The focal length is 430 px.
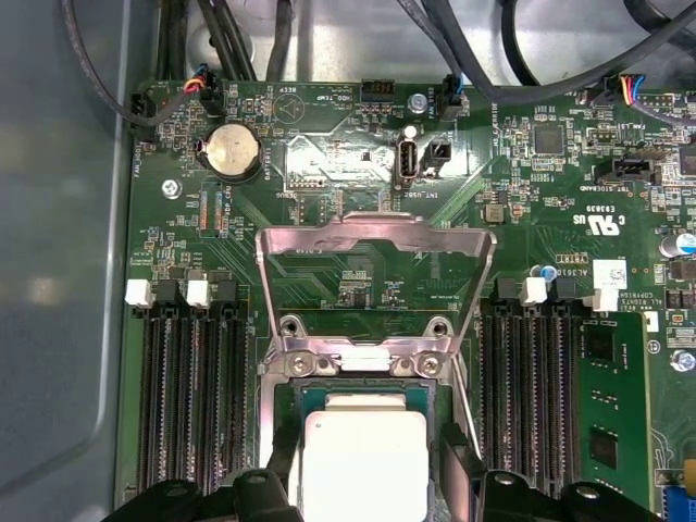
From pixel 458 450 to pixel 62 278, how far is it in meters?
0.130

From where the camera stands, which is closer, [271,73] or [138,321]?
[138,321]

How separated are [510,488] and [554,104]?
143 millimetres

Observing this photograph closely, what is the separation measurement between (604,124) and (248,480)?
17.9 cm

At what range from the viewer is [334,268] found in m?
0.163

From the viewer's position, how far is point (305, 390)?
15.3cm

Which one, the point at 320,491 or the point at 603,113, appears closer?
the point at 320,491

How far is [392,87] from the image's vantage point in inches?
6.51

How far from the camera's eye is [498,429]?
0.511 ft

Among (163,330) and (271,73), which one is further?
(271,73)

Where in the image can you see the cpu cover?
[375,244]

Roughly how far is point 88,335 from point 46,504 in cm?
5.0

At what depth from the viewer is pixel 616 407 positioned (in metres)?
0.138

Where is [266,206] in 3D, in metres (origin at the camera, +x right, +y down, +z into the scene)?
(-0.030, -0.023, 0.165)

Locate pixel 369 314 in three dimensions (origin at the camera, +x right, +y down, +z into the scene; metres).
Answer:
(0.009, 0.018, 0.162)

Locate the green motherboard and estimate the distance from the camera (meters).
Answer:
[326,163], 0.166 meters

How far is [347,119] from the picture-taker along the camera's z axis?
0.168 m

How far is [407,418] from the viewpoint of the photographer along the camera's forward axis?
0.148 metres

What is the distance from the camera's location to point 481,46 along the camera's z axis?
0.186m
